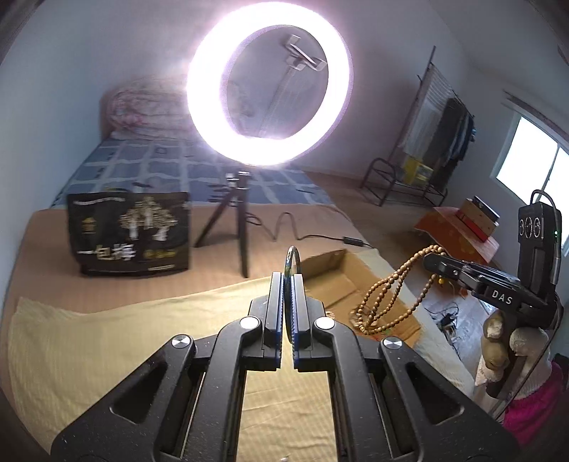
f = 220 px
How much farther than the tripod seen at 242,222 is the open cardboard box seen at 341,280 from the camera?
a. 86 millimetres
b. 140 millimetres
c. 53 millimetres
d. 33 millimetres
a. 86 millimetres
Compute the depth of point 293,175 in camera coordinates.
a. 1803 millimetres
b. 3369 millimetres
c. 965 millimetres
d. 6297 millimetres
c. 965 millimetres
Report the depth value at the black printed bag seen at 132,234.
a. 300 millimetres
b. 107 millimetres
c. 504 millimetres
d. 179 millimetres
a. 300 millimetres
How far are the open cardboard box seen at 341,280 and the black printed bag seen at 132,234 from each other?
a. 278 millimetres
b. 436 millimetres
b. 436 millimetres
For this image, determine the depth of point 334,224.
a. 2627 millimetres
b. 695 millimetres
c. 1351 millimetres
b. 695 millimetres
So how far away from us is point 427,139 in this picture?
a. 1096 millimetres
b. 411 millimetres
c. 1790 millimetres
d. 672 millimetres
c. 1790 millimetres
Is point 322,92 or point 422,197 the nearer one?
a. point 422,197
b. point 322,92
b. point 322,92
